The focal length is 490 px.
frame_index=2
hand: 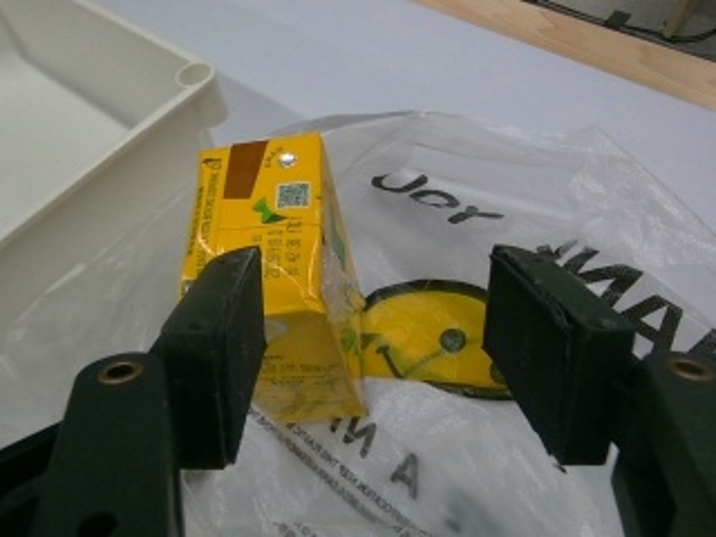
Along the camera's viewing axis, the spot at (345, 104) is 0.318 m out.
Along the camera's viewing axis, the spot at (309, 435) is 0.210 m out.
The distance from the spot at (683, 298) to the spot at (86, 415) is 0.199 m.
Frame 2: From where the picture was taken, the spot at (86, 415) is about 0.061 m away.
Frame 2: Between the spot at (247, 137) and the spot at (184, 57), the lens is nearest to the spot at (184, 57).
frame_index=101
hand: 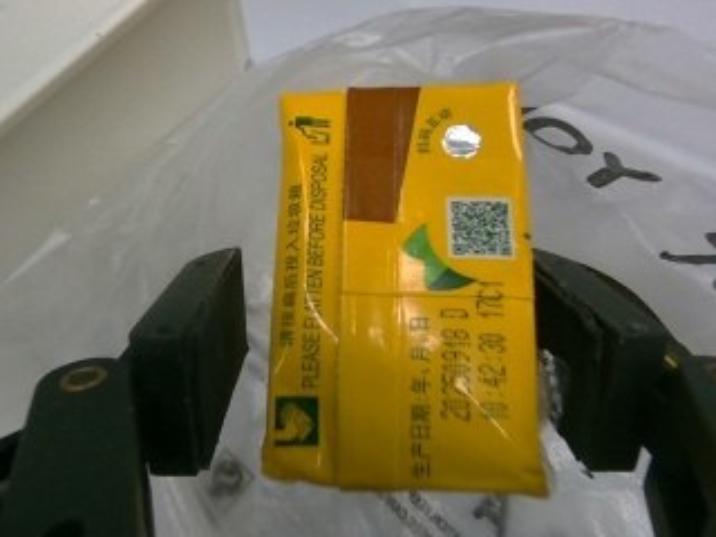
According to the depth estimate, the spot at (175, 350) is 0.068 m from the camera.
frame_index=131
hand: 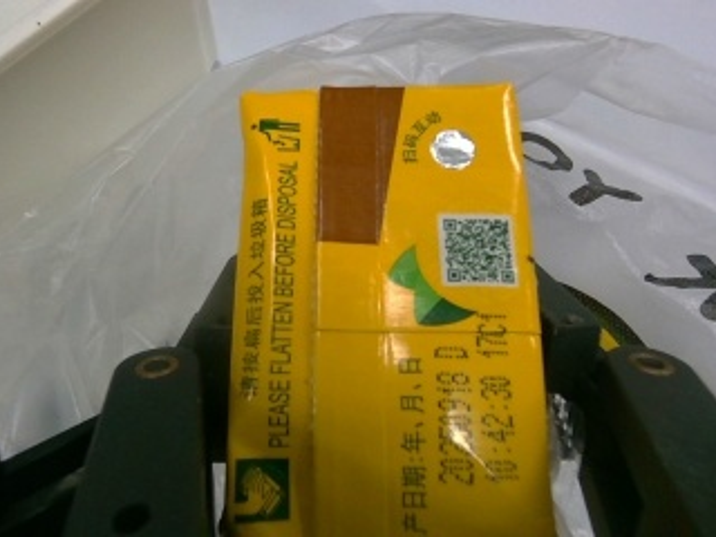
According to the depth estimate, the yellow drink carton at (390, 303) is 0.056 m from the camera.
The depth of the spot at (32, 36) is 0.103 m.
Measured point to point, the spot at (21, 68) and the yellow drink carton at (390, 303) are 0.107 m apart.
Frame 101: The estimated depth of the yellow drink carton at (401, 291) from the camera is 0.072 m.
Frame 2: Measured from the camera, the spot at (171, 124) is 0.218 m away.
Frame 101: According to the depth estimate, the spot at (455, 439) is 0.067 m from the camera.
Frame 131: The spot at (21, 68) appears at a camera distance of 0.108 m.
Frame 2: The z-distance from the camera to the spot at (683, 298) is 0.183 m.
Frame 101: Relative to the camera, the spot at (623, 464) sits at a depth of 0.077 m.
